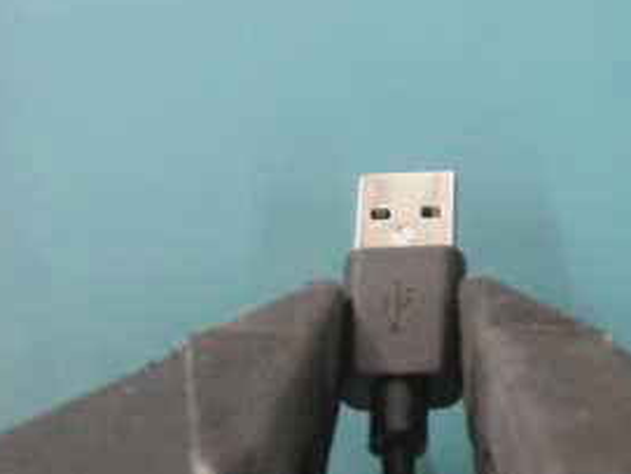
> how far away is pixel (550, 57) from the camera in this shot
Maybe 22.5 cm.
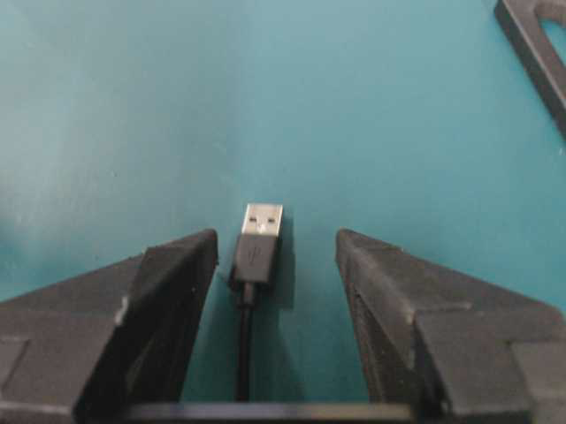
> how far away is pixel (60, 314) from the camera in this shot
Maybe 8.1 cm.
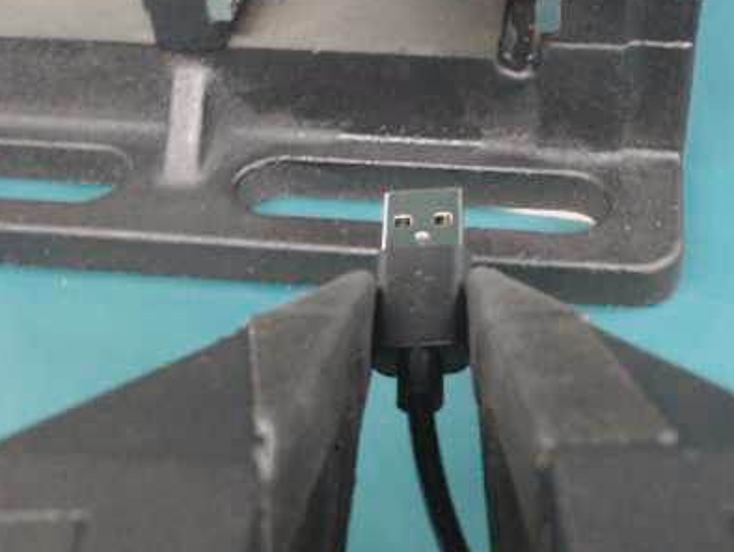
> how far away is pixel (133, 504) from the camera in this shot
Maybe 7.8 cm.
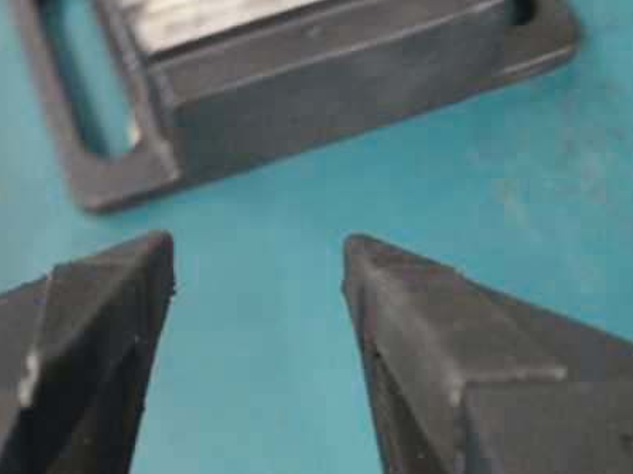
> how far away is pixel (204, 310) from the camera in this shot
Maybe 29.0 cm.
